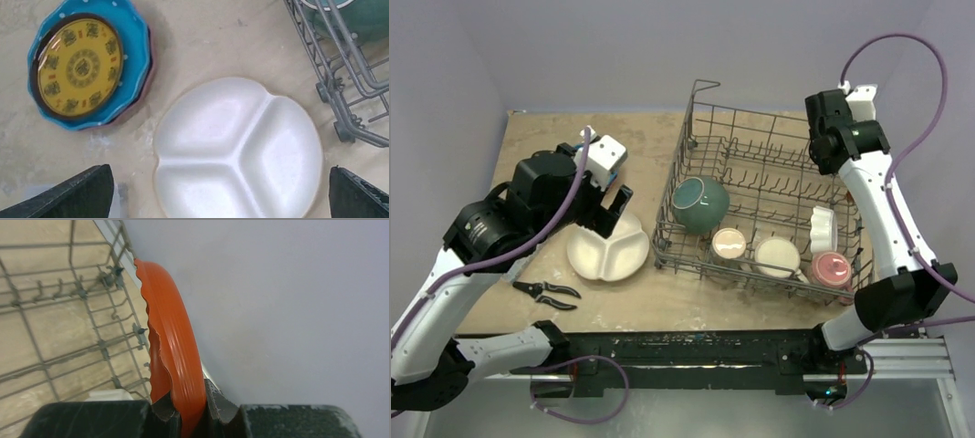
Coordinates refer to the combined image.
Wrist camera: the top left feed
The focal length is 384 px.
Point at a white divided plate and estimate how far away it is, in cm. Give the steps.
Position in the image: (237, 161)
Endpoints: (156, 164), (322, 164)
Size in pixels = 322 - 156 = 166 px
Physical size ~ 20.4 cm
Distance = focal length * physical size / size in pixels = 384 * 20.4 / 166 = 47.2 cm
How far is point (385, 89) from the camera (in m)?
0.27
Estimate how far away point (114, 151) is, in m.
0.53
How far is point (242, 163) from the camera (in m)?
0.46
